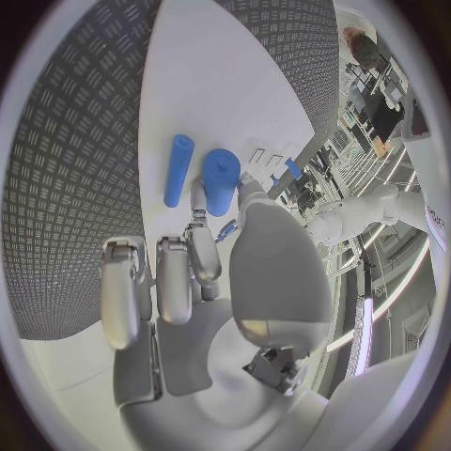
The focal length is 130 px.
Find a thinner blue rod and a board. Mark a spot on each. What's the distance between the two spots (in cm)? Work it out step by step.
Thinner blue rod: pixel (179, 169), depth ≈ 7.9 cm
Board: pixel (217, 85), depth ≈ 6.2 cm
Offset in the image plane ≈ 4.9 cm
Depth offset = 7.9 - 6.2 = 1.7 cm
Total distance = √(offset in the image plane² + depth offset²) = √(4.9² + 1.7²) = 5.2 cm
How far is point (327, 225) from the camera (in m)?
0.32
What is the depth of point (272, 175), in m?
0.26
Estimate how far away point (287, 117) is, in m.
0.13
